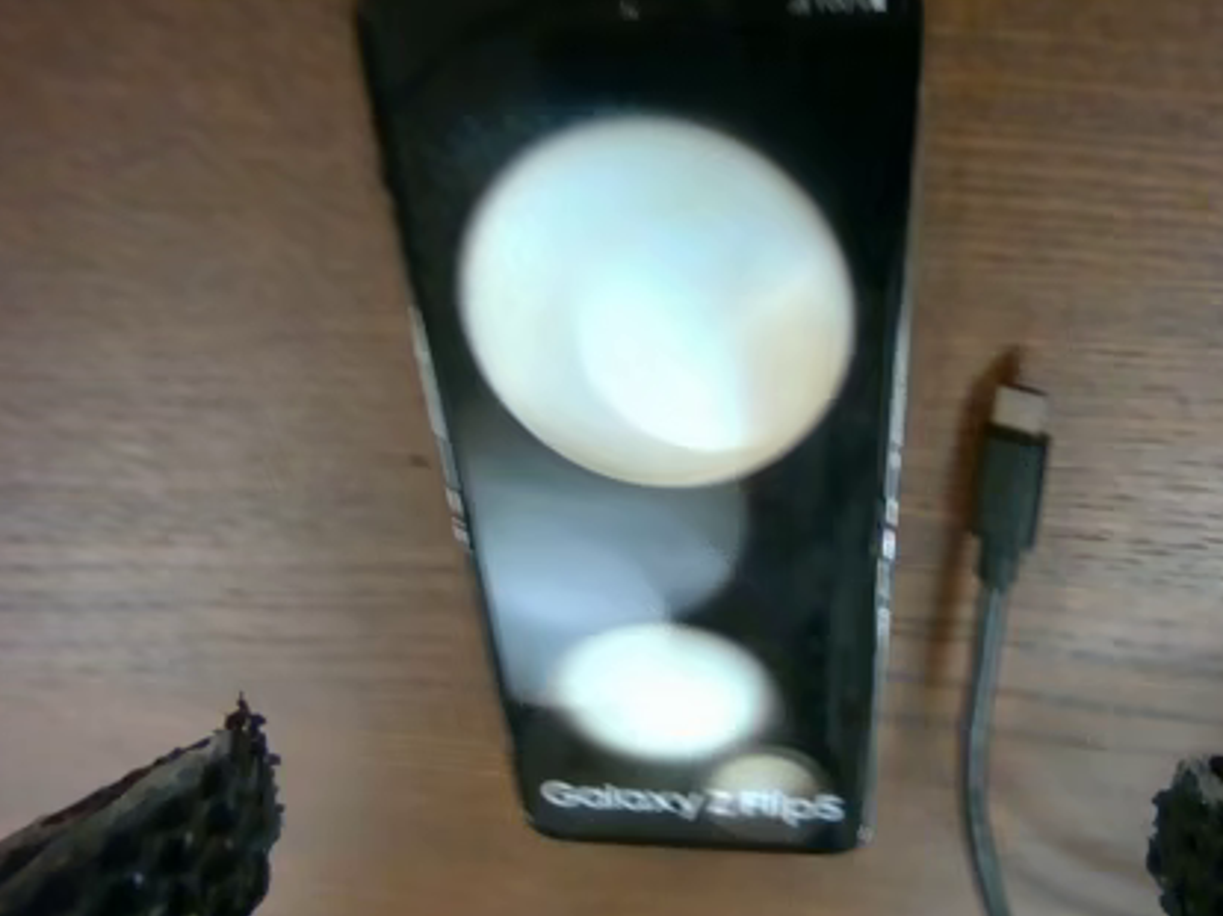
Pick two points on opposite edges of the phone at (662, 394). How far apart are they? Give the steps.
Real size ~ 7.2 cm
Edge pixels: (426, 394), (902, 394)
Size in pixels = 902 - 426 = 476 px
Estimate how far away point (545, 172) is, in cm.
12.6
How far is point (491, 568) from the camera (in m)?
0.165
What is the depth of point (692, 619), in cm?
16.6
